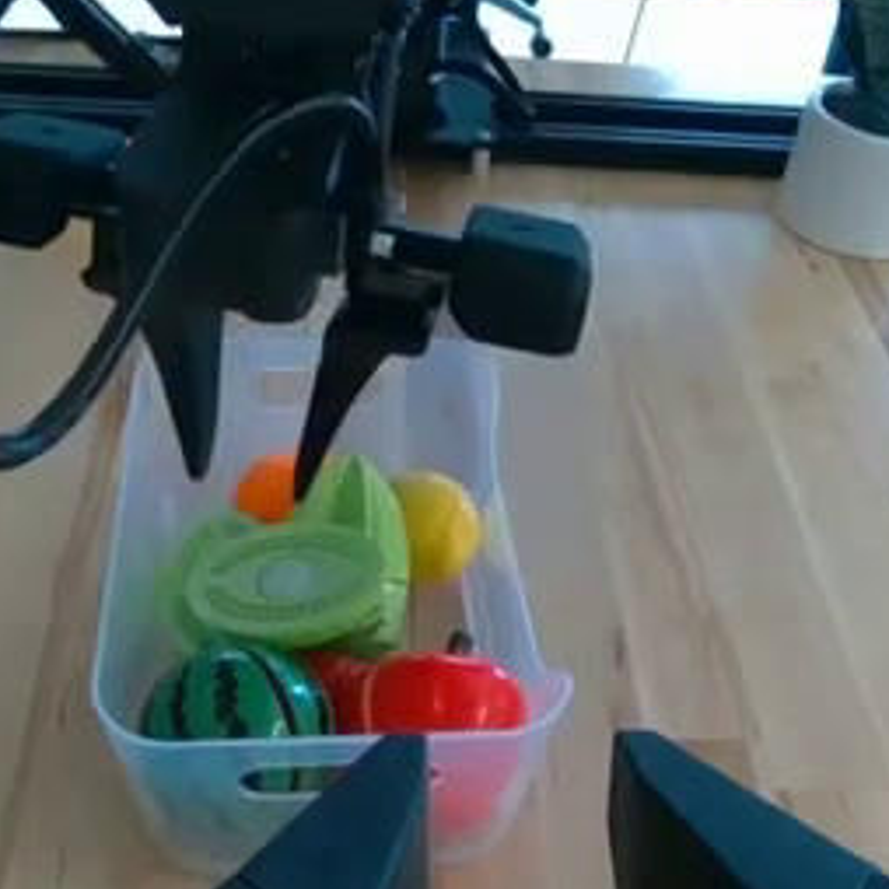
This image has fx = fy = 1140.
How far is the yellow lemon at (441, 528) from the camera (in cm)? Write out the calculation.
Actual size ≈ 3.6 cm
Opposite edges: (430, 475), (451, 574)
Size in the image = sqrt((451 - 430)^2 + (574 - 475)^2) = 101 px
Depth = focal length * actual size / size in the image = 1140 * 3.6 / 101 = 40.6 cm
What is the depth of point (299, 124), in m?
0.300
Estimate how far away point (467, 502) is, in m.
0.405
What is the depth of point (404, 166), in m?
0.732
